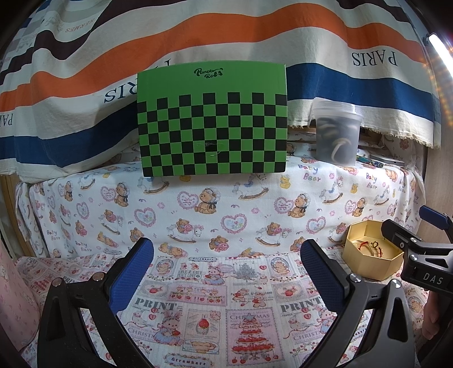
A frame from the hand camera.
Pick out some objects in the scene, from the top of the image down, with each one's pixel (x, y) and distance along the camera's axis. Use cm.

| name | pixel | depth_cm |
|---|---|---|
| green checkered box | [220, 117] | 17.3 |
| translucent plastic container | [338, 124] | 21.5 |

